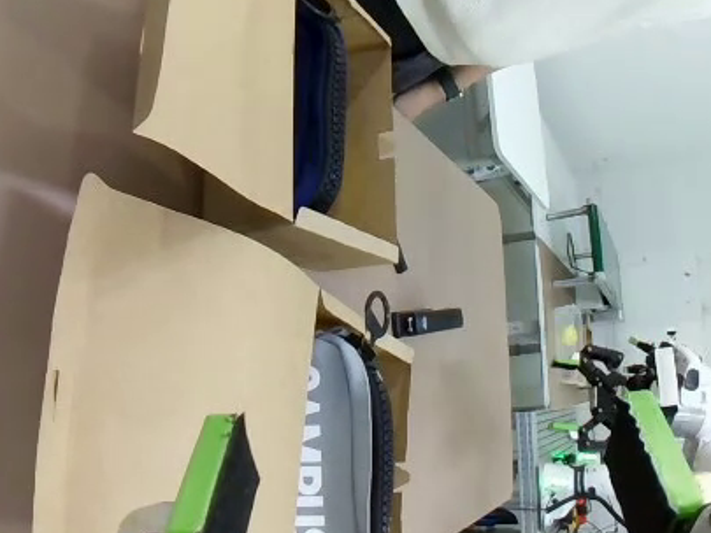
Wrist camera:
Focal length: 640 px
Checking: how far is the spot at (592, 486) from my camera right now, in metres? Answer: Approximately 2.07 m.
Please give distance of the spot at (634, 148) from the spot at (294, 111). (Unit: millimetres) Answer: I'd say 3439 mm.
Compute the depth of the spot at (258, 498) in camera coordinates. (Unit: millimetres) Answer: About 373 mm from the camera.
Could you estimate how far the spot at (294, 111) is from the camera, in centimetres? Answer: The spot at (294, 111) sits about 47 cm away.
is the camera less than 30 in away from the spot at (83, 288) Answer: yes
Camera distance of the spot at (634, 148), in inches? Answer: About 135 in.
